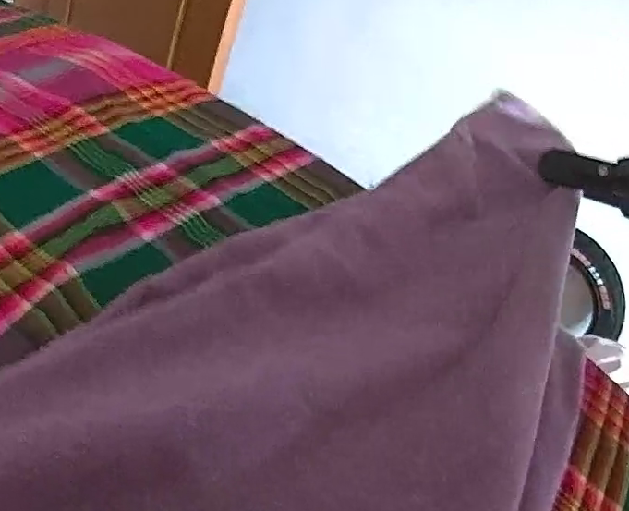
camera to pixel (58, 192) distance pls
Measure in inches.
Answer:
About 8.8 inches from the camera.
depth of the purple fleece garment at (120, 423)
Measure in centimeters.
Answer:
I'd estimate 13.5 centimeters.
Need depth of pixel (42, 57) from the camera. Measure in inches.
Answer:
Somewhere near 12.7 inches.
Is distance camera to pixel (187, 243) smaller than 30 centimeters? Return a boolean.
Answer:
True
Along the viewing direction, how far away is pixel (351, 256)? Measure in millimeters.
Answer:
Approximately 218 millimeters.
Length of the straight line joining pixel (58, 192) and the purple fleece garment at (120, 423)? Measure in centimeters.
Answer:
12.7 centimeters or so.
